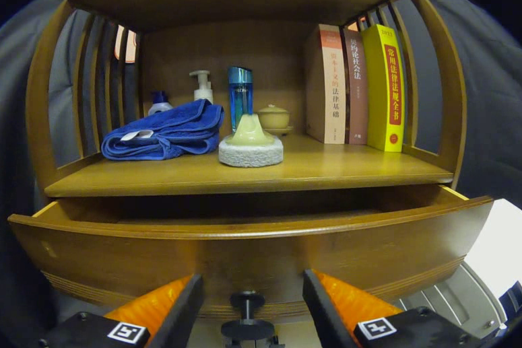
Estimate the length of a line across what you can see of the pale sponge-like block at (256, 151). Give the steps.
True span ~ 7.5 cm
Opposite edges: (218, 150), (283, 152)
Span in pixels = sqrt((283 - 218)**2 + (152 - 150)**2) = 65 px
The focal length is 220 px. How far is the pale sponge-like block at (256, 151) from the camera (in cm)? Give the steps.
Distance = focal length * true span / span in pixels = 220 * 7.5 / 65 = 25.4 cm
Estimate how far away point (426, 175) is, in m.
0.207
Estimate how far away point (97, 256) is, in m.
0.138
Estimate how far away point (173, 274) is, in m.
0.141
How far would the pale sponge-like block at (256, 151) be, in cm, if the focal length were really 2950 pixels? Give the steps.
Distance = focal length * true span / span in pixels = 2950 * 7.5 / 65 = 340.4 cm
